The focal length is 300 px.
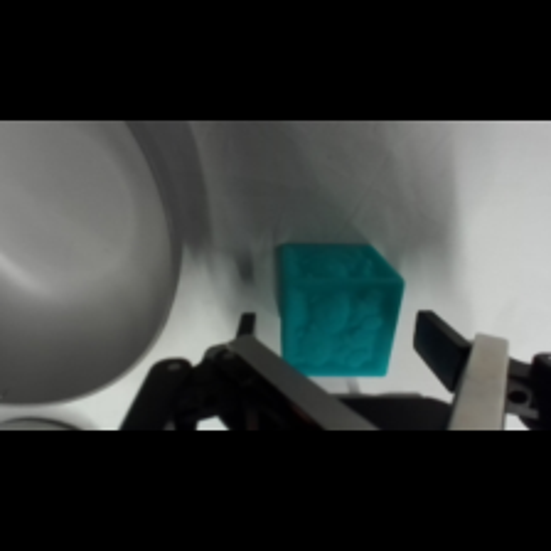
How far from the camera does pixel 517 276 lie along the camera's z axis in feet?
0.59

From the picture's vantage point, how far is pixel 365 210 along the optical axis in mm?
166

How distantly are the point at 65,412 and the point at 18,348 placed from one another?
91mm

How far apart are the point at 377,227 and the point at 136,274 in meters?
0.14

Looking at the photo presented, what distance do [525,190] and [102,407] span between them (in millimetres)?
309

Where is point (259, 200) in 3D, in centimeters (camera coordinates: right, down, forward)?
(-0.9, -4.4, 16.4)

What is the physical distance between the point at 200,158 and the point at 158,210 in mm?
36

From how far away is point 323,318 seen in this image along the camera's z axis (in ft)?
0.46

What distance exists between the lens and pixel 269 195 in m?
0.16

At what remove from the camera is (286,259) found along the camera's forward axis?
154mm

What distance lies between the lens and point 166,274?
0.16 m

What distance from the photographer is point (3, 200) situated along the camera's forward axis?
0.530ft

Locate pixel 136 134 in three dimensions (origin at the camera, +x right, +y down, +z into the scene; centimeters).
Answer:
(-6.8, -7.1, 14.4)

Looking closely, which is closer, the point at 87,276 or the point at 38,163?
the point at 38,163

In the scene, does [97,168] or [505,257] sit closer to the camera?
[97,168]

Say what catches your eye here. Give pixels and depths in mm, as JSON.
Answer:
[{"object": "grey bowl", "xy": [75, 264], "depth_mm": 176}, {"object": "blue cube", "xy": [338, 308], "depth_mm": 138}, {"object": "white table", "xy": [493, 210], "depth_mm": 166}]

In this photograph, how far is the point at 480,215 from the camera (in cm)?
16.7
